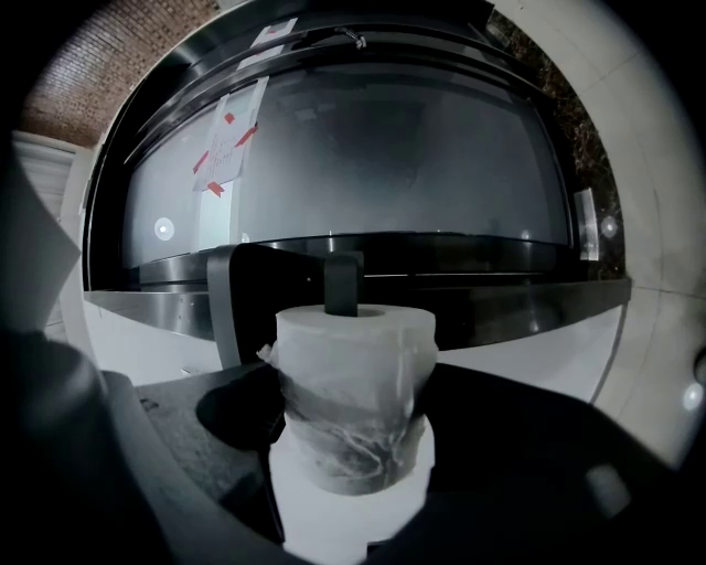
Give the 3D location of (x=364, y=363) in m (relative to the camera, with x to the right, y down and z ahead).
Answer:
(0.003, 0.028, 0.053)

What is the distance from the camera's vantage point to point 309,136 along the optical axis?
1.208 feet

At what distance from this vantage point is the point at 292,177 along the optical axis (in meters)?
0.385

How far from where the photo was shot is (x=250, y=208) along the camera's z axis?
0.402 metres

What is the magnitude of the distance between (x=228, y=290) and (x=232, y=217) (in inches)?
18.54

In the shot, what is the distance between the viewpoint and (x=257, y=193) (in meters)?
0.396

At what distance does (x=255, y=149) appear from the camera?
1.253ft

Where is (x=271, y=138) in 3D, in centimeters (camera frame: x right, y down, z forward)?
(-24.7, -43.1, 37.5)

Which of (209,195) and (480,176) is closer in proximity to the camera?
(480,176)

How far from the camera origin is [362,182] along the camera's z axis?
1.227 ft

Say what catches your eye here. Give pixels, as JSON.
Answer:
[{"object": "white toilet paper roll", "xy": [354, 386]}]

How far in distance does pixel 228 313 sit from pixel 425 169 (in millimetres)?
482

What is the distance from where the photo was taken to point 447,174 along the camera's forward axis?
0.353 meters

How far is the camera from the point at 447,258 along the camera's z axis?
359 millimetres

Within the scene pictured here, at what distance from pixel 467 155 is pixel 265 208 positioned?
575mm

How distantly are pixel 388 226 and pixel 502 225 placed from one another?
323mm
